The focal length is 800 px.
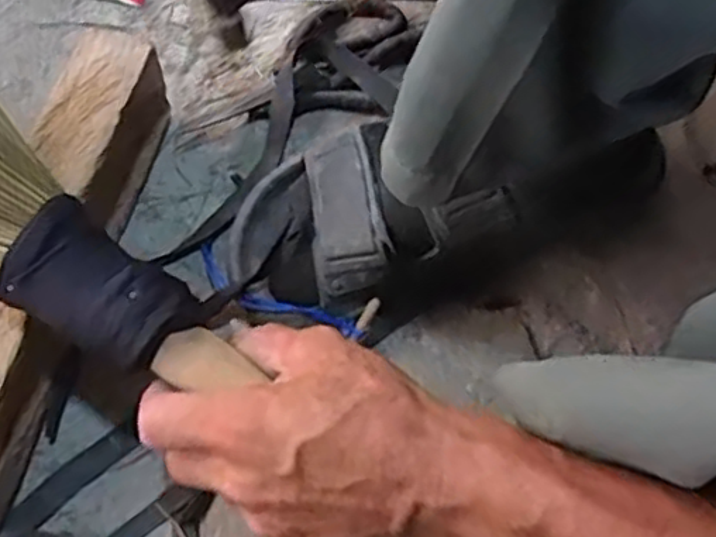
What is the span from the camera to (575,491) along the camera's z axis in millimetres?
318

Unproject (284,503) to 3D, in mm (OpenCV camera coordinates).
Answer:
(-33, 96, 345)

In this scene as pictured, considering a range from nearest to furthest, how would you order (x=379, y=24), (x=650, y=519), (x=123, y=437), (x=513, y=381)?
(x=650, y=519), (x=513, y=381), (x=123, y=437), (x=379, y=24)

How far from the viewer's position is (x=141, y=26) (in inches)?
23.70

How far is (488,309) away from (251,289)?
15.2 cm

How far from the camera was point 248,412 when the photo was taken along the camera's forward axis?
0.346 m

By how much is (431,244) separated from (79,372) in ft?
0.758

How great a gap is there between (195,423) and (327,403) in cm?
5.9

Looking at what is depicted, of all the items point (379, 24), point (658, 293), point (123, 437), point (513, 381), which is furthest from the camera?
point (379, 24)

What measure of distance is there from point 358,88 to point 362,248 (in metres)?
0.159

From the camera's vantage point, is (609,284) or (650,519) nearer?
(650,519)

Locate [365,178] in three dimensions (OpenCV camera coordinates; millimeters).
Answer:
(3, -56, 499)

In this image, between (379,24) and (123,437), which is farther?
(379,24)

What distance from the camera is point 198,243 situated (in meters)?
0.527

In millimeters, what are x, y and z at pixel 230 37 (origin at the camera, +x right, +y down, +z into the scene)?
(-85, -155, 516)

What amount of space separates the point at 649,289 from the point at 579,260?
45mm

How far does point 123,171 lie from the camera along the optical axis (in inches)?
19.79

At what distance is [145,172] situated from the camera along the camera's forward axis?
1.797 feet

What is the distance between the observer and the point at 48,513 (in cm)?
46.1

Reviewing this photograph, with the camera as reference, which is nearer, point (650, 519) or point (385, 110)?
point (650, 519)

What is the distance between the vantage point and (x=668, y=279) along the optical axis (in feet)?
1.829

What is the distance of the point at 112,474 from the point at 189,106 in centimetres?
26.7

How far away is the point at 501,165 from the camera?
397mm
